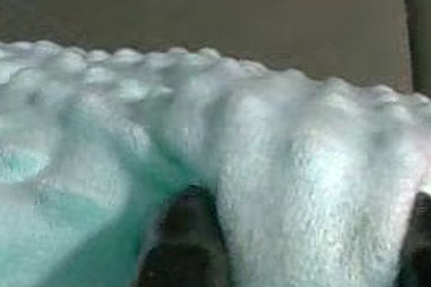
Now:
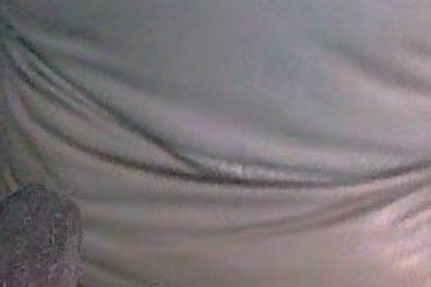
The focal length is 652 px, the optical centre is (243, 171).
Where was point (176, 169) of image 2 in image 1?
out of view
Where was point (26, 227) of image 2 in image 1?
on the gripper
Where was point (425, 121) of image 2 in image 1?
out of view
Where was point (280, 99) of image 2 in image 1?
out of view
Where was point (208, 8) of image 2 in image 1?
out of view
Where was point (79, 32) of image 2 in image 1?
out of view
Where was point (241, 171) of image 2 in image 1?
out of view
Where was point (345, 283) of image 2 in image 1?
out of view
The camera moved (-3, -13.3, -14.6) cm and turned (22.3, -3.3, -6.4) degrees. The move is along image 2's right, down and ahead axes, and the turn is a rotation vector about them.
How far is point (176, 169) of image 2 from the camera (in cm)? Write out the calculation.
Same point in image 1: out of view, so can't triangulate
Estimated depth ~ 60.0 cm
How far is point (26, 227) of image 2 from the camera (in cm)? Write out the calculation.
Same point in image 1: it moves with the camera, so can't triangulate
Estimated depth ~ 8.2 cm
